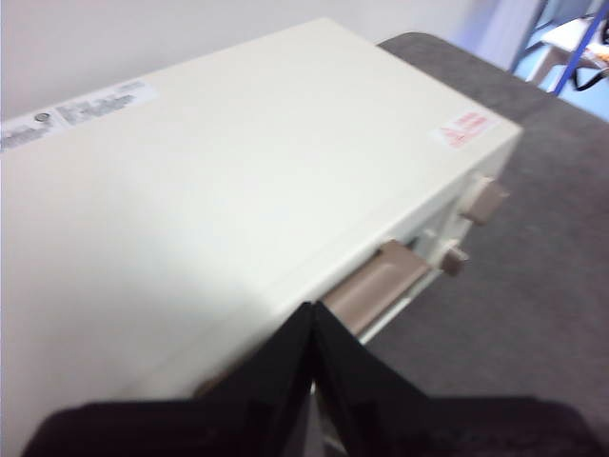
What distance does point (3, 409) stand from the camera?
0.160 meters

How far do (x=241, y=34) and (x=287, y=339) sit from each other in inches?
22.31

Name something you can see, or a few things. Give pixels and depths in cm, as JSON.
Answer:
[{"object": "beige handle", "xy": [380, 294], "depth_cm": 22.1}]

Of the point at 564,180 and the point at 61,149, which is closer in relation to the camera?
the point at 61,149

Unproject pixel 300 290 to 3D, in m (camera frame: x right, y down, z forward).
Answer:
(-0.005, 0.029, 0.204)

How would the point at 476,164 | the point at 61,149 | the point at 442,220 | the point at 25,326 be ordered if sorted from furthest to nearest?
the point at 442,220 → the point at 476,164 → the point at 61,149 → the point at 25,326

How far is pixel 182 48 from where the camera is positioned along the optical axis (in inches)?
20.95

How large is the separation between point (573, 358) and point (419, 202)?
0.294 m

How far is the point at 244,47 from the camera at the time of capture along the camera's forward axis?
13.82 inches

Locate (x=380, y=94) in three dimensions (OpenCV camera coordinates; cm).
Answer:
(5.1, -10.0, 32.1)

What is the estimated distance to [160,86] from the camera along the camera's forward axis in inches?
11.99

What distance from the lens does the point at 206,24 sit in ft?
1.757

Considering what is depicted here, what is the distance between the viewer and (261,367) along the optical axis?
0.090 meters

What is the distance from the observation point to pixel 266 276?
0.681ft

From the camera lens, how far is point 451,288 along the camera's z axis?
18.26 inches

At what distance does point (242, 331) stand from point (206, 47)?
18.62 inches

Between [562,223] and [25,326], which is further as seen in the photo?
[562,223]

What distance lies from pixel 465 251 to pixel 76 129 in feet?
1.335
